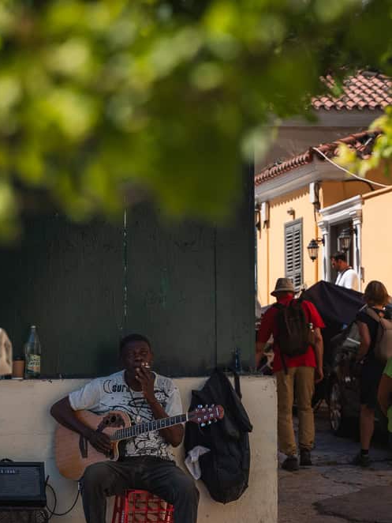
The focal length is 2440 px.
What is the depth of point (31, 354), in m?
16.437
